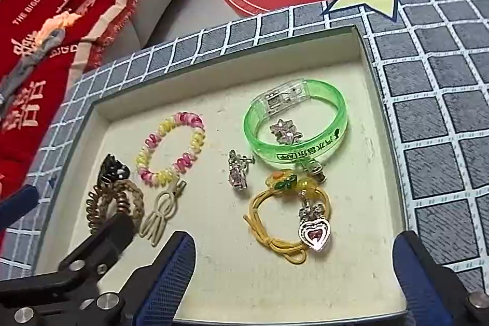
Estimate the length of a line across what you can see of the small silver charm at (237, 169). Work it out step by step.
Actual size: about 2.4 cm
Edges: (233, 187), (242, 155)
Apparent size = sqrt((242 - 233)^2 + (187 - 155)^2) = 33 px
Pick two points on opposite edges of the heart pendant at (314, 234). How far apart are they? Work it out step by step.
Actual size: about 1.9 cm
Edges: (312, 220), (318, 251)
Apparent size = sqrt((318 - 312)^2 + (251 - 220)^2) = 32 px
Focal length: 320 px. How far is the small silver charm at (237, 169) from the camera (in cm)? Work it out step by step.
Distance = focal length * actual size / apparent size = 320 * 2.4 / 33 = 23.3 cm
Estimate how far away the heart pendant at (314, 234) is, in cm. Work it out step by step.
Distance = focal length * actual size / apparent size = 320 * 1.9 / 32 = 19.0 cm
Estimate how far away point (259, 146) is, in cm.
20.9
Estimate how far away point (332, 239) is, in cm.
18.2
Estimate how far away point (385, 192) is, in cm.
18.9
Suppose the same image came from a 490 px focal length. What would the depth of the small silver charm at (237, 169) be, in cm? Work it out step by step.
Distance = focal length * actual size / apparent size = 490 * 2.4 / 33 = 35.6 cm
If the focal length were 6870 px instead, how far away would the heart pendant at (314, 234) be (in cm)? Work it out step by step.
Distance = focal length * actual size / apparent size = 6870 * 1.9 / 32 = 407.9 cm
